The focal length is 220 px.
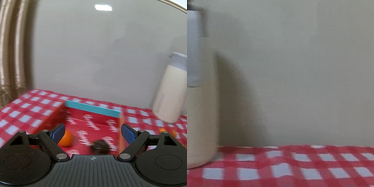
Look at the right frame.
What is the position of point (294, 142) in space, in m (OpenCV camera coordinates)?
(0.033, 0.111, 0.498)

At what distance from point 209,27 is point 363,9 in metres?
0.368

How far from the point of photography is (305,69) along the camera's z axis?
0.480 m

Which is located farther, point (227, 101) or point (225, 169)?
point (227, 101)

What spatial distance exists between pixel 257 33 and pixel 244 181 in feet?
0.964

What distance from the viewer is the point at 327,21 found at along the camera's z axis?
477 millimetres

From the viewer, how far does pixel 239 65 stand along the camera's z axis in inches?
17.58

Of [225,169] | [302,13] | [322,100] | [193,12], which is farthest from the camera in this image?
[322,100]

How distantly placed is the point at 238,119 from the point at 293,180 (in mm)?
201

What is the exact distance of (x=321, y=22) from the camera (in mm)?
474

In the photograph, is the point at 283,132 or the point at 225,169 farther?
the point at 283,132

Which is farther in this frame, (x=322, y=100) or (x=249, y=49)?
(x=322, y=100)

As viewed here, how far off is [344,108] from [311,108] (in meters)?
0.088

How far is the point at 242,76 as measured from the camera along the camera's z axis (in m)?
0.451

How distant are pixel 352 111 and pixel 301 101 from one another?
139mm

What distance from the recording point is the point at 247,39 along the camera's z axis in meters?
0.443

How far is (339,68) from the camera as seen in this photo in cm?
49.8

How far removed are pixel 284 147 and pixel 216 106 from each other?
17.0 centimetres

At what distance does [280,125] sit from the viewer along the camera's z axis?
48.5 cm

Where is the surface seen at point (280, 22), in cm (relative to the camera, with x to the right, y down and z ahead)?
(0.8, -15.3, 45.4)

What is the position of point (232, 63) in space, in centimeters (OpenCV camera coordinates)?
(-9.6, -6.4, 44.2)

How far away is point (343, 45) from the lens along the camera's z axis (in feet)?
1.619

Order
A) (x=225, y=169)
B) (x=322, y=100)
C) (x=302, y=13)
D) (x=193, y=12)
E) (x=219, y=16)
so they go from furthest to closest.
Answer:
(x=322, y=100) → (x=302, y=13) → (x=219, y=16) → (x=225, y=169) → (x=193, y=12)
